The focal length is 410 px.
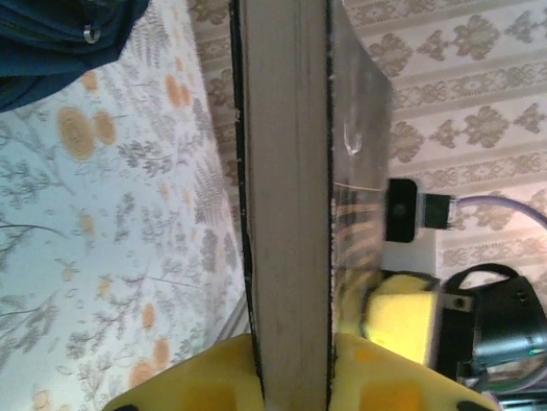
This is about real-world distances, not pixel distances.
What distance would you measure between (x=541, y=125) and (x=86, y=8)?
686 millimetres

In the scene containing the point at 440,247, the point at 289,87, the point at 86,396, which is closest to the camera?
the point at 289,87

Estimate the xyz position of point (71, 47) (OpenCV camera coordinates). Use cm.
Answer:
(-9.9, -7.7, 20.1)

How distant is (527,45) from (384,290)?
63.0 cm

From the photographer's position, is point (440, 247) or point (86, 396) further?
point (440, 247)

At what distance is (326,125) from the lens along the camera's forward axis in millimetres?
61

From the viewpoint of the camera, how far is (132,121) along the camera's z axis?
38.6cm

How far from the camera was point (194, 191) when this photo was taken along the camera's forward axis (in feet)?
1.69

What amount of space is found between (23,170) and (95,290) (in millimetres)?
96

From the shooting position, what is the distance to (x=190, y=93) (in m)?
0.56

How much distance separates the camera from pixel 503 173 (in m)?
0.66

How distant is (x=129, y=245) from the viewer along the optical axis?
0.35 meters

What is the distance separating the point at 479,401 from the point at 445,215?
0.20 m

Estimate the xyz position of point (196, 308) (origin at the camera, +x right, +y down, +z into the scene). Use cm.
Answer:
(-8.6, 11.5, 45.8)

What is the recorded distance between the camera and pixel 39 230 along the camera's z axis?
0.25 meters

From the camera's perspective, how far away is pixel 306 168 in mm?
63

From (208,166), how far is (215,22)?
0.876 feet

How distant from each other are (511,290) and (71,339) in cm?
29.9

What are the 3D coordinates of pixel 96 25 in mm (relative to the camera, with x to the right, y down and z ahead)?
(-88, -89, 204)

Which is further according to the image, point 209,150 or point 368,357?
point 209,150

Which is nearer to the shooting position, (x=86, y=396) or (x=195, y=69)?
(x=86, y=396)

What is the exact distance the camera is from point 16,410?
0.696ft

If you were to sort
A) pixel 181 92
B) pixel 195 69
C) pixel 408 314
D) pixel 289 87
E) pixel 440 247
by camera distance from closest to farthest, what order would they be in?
pixel 289 87 < pixel 408 314 < pixel 181 92 < pixel 195 69 < pixel 440 247
